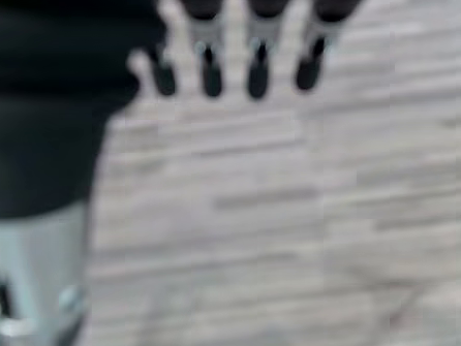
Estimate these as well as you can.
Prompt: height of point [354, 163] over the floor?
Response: ~0 mm.

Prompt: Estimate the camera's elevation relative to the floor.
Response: ~621 mm.

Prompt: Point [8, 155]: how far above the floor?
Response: ~509 mm.

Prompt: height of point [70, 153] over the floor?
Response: ~498 mm.

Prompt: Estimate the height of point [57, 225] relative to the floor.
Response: ~464 mm.

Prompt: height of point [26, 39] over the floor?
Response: ~546 mm.

